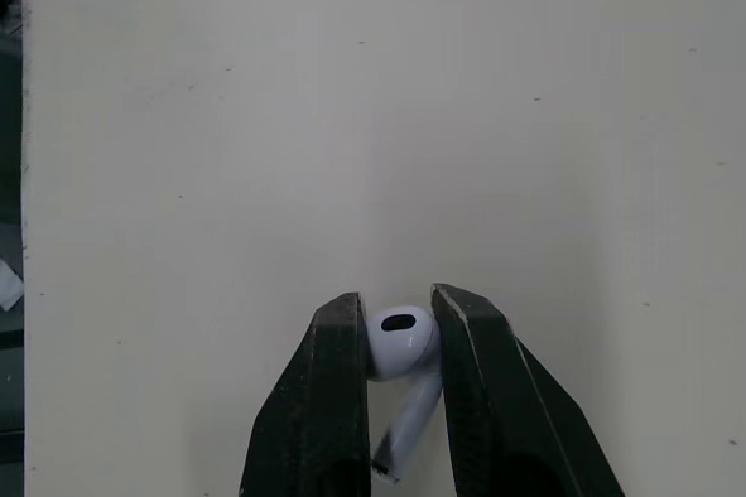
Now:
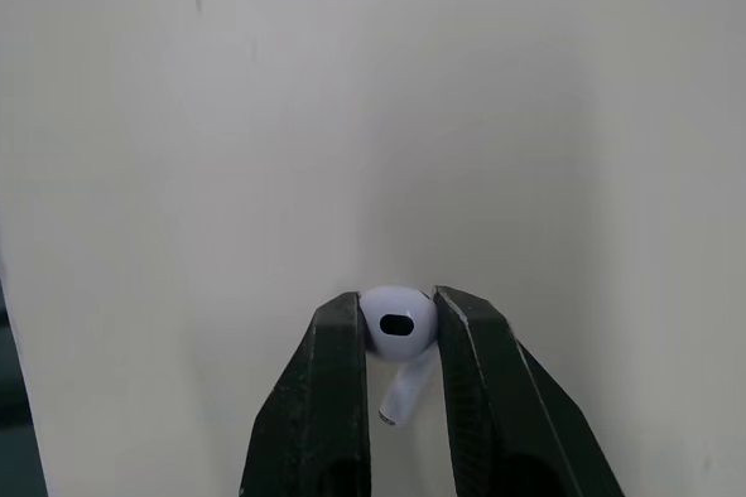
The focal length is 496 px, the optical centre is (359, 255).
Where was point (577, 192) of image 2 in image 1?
[586, 167]
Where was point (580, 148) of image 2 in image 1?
[589, 125]
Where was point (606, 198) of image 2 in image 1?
[616, 176]
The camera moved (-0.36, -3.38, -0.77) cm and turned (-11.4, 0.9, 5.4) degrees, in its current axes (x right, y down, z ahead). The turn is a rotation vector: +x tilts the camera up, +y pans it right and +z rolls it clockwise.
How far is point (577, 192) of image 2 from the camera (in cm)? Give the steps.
Match in image 1: (586, 167)
Lens distortion: small
With the camera's turn undone = (586, 167) rotated by (11.4, -0.9, -5.4) degrees = (576, 39)
Parallax in y = 39 - 192 = -153 px
Pixels from centre = 39 - 255 = -216 px
Depth = (focal length * move down - pixels from centre * move ahead) / parallax = (496 * (-3.38) - (-216) * (-0.77)) / (-153) = (-1676.48 - 166.32) / (-153) = -1842.8 / (-153) = 12.0 cm
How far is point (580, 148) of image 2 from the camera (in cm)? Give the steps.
Match in image 1: (589, 125)
Lens distortion: small
With the camera's turn undone = (589, 125) rotated by (11.4, -0.9, -5.4) degrees = (579, -9)
Parallax in y = -9 - 148 = -157 px
Pixels from centre = -9 - 255 = -264 px
Depth = (focal length * move down - pixels from centre * move ahead) / parallax = (496 * (-3.38) - (-264) * (-0.77)) / (-157) = (-1676.48 - 203.28) / (-157) = -1879.76 / (-157) = 12.0 cm
